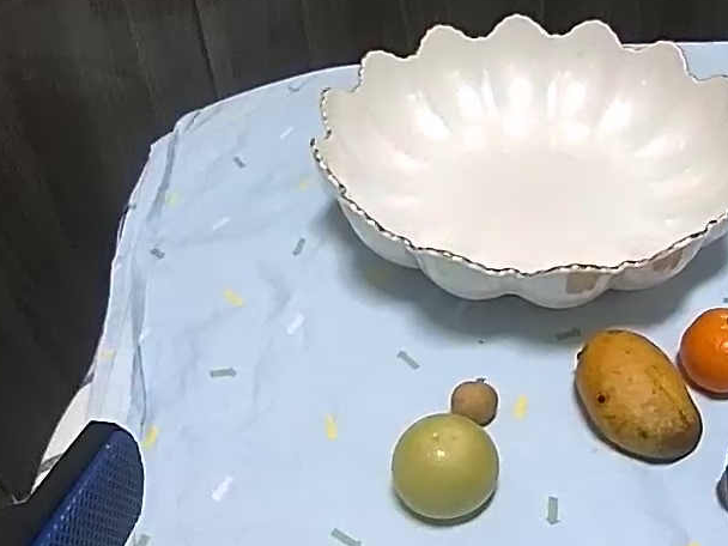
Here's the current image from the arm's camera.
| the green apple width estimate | 2in |
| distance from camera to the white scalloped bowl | 20in |
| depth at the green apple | 12in |
